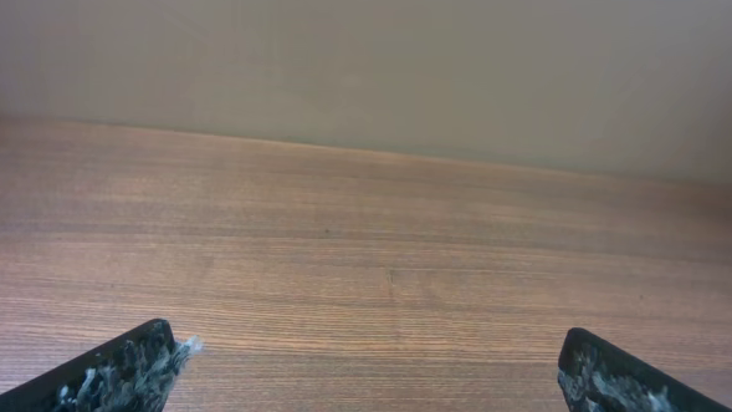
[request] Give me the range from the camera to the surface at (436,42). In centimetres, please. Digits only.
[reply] 56.4
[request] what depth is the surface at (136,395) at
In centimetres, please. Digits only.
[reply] 8.2
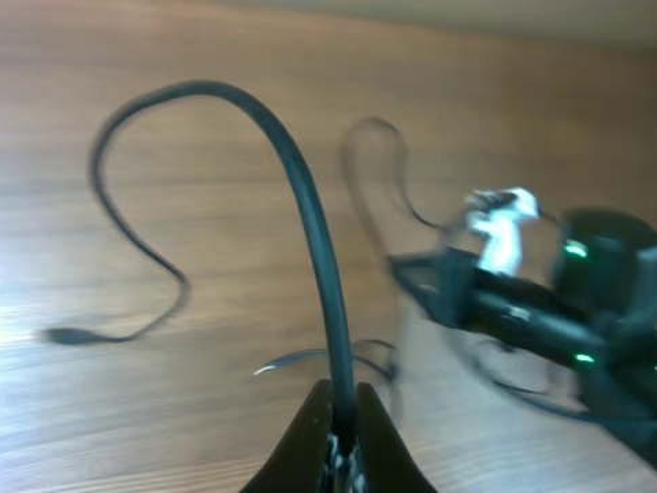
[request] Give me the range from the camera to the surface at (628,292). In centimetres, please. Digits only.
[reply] 27.6
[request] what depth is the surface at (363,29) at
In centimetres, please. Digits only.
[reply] 58.6
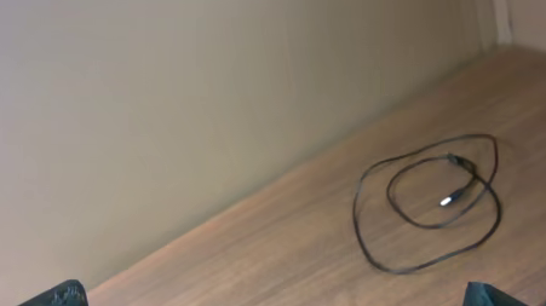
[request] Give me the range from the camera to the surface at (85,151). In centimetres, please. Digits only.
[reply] 61.6
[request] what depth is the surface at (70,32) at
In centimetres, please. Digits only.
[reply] 54.1
